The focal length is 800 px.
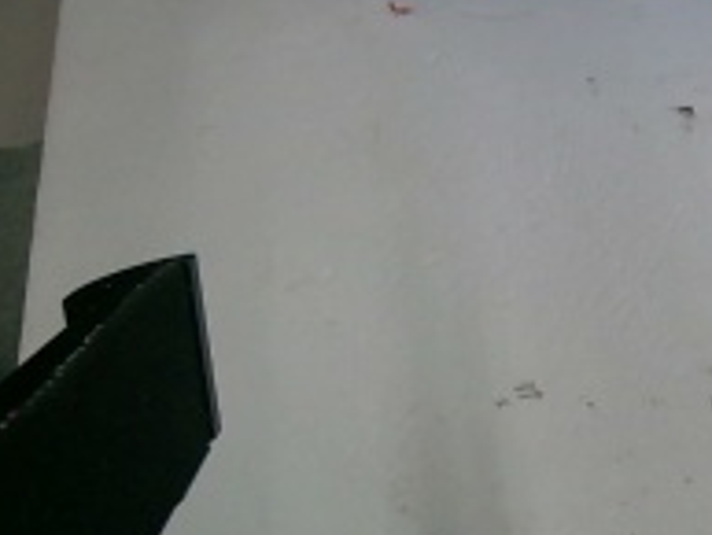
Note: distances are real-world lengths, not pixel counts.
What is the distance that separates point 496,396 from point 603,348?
4.1cm

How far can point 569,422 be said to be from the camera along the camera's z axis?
25.8cm

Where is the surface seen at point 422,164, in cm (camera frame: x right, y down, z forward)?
(2.7, -4.1, 31.5)

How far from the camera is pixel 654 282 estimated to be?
0.280m

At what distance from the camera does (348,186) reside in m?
0.313

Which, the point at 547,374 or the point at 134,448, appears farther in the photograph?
the point at 547,374

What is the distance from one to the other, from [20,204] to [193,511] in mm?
209

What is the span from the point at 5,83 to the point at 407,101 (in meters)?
1.141

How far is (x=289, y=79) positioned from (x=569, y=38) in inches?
4.87

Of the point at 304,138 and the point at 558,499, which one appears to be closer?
the point at 558,499

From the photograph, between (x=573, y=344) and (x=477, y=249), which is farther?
(x=477, y=249)

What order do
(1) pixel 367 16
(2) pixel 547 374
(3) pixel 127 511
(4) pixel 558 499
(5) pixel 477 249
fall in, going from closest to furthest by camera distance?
(3) pixel 127 511
(4) pixel 558 499
(2) pixel 547 374
(5) pixel 477 249
(1) pixel 367 16

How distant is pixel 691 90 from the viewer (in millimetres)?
324

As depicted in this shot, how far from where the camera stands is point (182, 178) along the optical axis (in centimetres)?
32.1

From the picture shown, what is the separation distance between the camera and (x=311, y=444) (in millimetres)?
264

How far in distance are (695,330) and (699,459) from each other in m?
0.047

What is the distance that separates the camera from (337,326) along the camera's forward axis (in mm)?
284

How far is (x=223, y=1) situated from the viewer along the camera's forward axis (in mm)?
369

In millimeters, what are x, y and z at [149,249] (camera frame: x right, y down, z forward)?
(-72, -7, 307)

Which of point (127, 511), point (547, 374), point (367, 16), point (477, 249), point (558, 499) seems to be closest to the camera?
point (127, 511)

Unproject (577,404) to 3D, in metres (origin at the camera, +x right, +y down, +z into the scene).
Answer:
(0.074, 0.046, 0.261)

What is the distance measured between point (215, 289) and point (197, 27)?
0.433 feet

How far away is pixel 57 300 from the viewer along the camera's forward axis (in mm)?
299
